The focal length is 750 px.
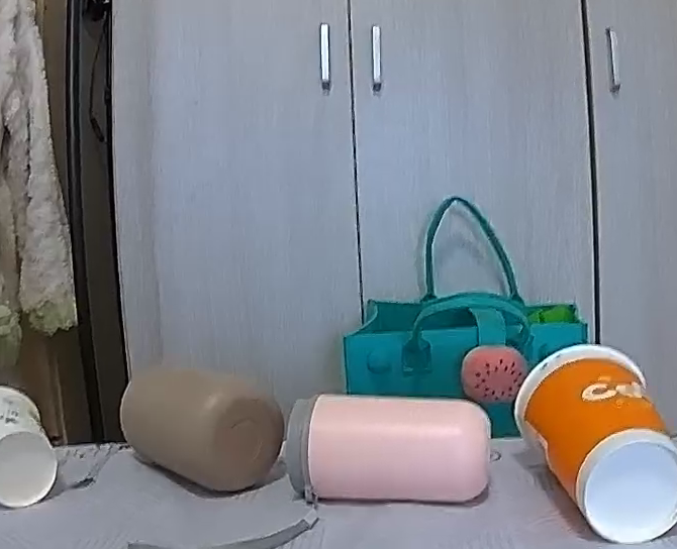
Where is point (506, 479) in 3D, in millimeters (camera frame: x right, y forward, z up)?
(105, 450, -128)

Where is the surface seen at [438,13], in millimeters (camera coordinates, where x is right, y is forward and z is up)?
(137, 1061, 391)

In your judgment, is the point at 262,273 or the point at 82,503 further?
the point at 262,273

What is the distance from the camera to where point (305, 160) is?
3.508ft

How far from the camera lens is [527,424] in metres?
0.455

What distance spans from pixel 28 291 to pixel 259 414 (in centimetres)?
67.2

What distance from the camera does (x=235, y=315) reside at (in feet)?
3.535

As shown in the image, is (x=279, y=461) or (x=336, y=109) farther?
(x=336, y=109)

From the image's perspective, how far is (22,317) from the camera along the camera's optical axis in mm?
1089

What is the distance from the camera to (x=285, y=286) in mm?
1076

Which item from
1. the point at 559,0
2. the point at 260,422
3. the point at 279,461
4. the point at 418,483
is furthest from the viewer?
the point at 559,0

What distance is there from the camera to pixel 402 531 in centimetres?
37.9

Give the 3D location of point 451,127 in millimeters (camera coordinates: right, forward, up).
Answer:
(158, 1070, 216)

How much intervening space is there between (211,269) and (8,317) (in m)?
0.318

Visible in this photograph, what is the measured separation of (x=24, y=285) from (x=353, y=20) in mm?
597

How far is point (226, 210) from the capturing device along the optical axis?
107.1 cm

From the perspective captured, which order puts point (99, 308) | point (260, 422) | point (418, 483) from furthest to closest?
point (99, 308)
point (260, 422)
point (418, 483)

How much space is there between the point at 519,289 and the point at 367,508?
2.358 feet

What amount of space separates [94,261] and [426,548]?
971 mm

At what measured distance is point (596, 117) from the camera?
1071 millimetres

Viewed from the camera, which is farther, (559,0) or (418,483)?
(559,0)

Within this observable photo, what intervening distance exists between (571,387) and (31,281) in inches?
32.10

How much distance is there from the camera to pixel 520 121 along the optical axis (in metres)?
1.070
